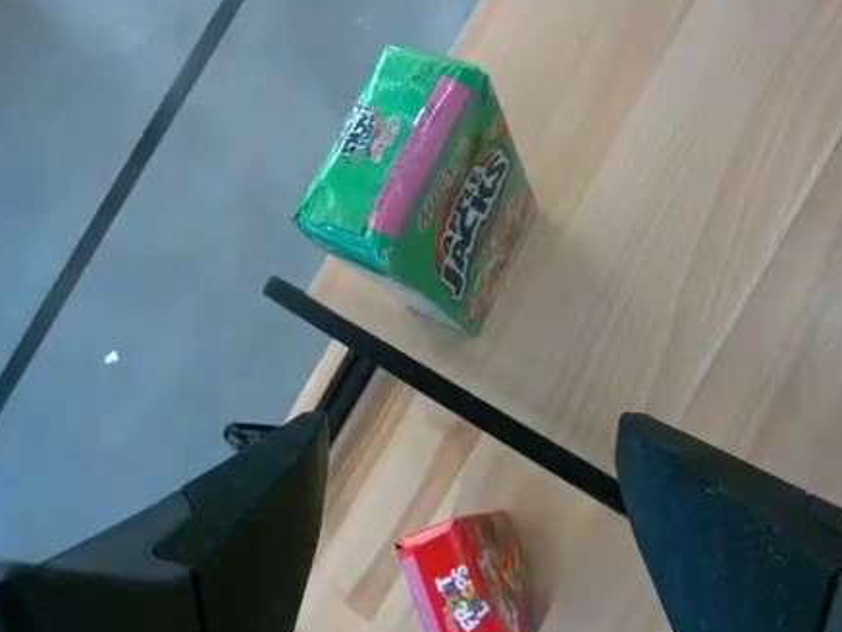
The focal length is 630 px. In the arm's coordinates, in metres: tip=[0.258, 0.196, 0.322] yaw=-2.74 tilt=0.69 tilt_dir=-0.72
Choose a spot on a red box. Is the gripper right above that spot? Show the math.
Red box: at (465, 571)
Spot straight below the gripper: (579, 476)
Offset right in the image ~ -0.065 m
Offset up in the image ~ -0.042 m
Image right, in the arm's axes = (cos(yaw), sin(yaw)) = (cos(-2.74), sin(-2.74)) = (-0.920, -0.391)
Image up, in the arm's axes = (-sin(yaw), cos(yaw)) = (0.391, -0.920)
Move = offset right * image right + offset up * image up = -0.065 * (-0.920, -0.391) + (-0.042) * (0.391, -0.920) = (0.043, 0.064) m
Target = tip + move = (0.258, 0.196) + (0.043, 0.064) = (0.301, 0.260) m
Length of the move = sqrt(0.043**2 + 0.064**2) = 0.077 m
Lined up (within 0.02 m)? 0.077 >= 0.02, so no
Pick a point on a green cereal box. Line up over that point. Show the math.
Green cereal box: at (417, 207)
Spot straight below the gripper: (579, 476)
Offset right in the image ~ -0.036 m
Offset up in the image ~ 0.082 m
Image right, in the arm's axes = (cos(yaw), sin(yaw)) = (cos(-2.74), sin(-2.74)) = (-0.920, -0.391)
Image up, in the arm's axes = (-sin(yaw), cos(yaw)) = (0.391, -0.920)
Move = offset right * image right + offset up * image up = -0.036 * (-0.920, -0.391) + 0.082 * (0.391, -0.920) = (0.065, -0.061) m
Target = tip + move = (0.258, 0.196) + (0.065, -0.061) = (0.323, 0.135) m
Length of the move = sqrt(0.065**2 + (-0.061)**2) = 0.089 m
Already lined up (within 0.02 m)? 0.089 >= 0.02, so no
